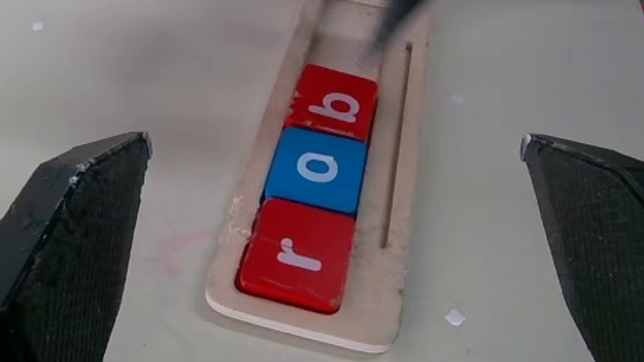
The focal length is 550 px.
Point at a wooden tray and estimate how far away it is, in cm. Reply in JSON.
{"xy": [335, 28], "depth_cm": 24.9}
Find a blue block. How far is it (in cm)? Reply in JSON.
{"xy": [317, 169], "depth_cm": 19.1}
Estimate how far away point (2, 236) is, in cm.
6.5
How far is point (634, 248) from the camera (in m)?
0.071
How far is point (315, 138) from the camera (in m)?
0.200
